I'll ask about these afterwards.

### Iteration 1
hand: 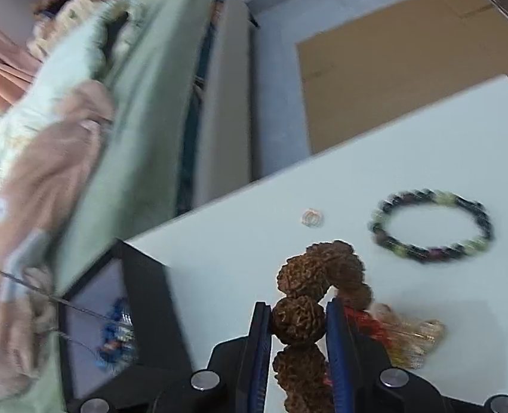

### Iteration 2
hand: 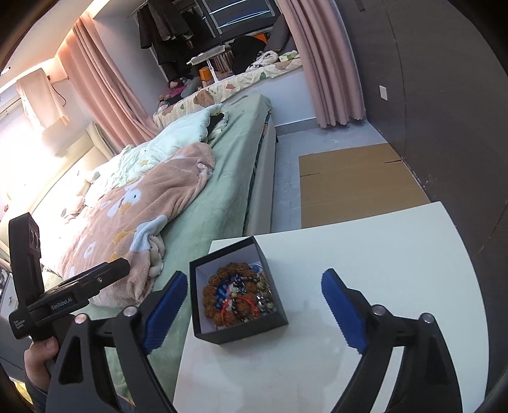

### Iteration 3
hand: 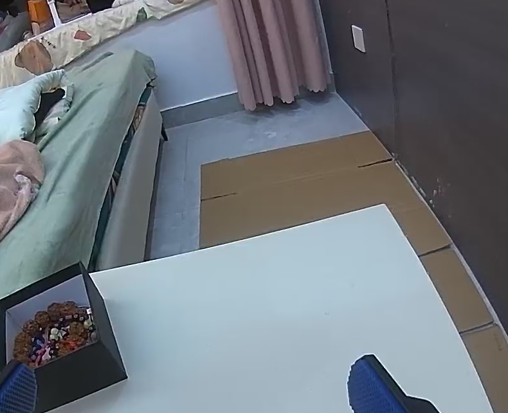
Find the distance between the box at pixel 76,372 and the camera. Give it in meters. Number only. 0.288
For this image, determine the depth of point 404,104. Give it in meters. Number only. 1.116
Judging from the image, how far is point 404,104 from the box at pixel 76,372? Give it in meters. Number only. 1.123
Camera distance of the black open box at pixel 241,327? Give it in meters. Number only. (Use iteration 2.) 0.194
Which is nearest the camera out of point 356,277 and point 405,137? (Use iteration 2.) point 356,277
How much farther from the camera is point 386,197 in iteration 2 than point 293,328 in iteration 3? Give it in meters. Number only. 0.470
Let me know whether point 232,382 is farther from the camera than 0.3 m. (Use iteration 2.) No
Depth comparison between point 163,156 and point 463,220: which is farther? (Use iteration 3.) point 163,156
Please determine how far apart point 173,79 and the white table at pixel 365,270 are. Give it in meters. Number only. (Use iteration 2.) 2.405
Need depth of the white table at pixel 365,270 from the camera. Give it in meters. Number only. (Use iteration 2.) 0.229
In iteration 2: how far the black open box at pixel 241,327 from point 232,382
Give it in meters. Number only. 0.092
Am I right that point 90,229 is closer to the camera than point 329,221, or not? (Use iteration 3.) No
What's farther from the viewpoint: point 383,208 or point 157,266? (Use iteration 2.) point 383,208
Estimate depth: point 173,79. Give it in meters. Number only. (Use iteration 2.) 1.653
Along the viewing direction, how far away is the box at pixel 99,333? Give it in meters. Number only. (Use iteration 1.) 0.328
